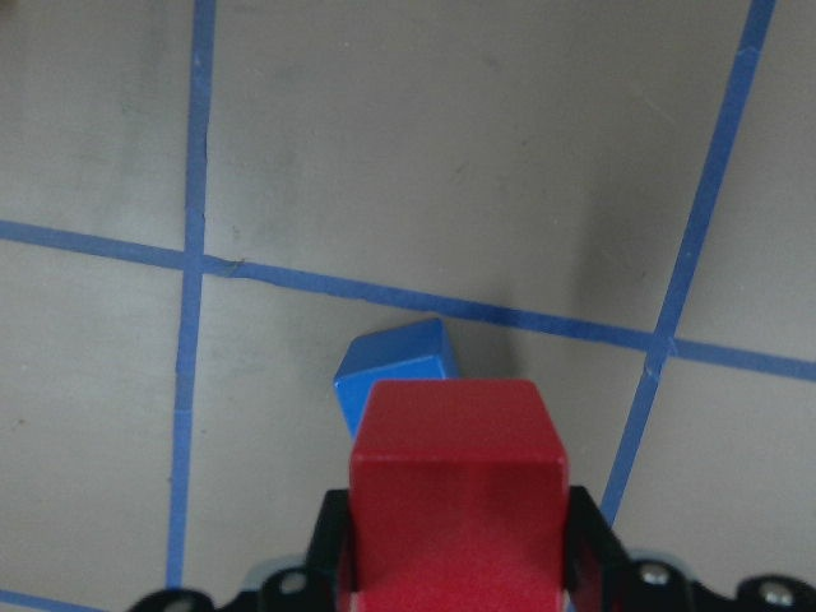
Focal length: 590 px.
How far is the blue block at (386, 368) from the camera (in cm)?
27.4
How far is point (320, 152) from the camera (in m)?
0.28
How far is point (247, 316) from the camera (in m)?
0.31
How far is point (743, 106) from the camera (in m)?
0.26
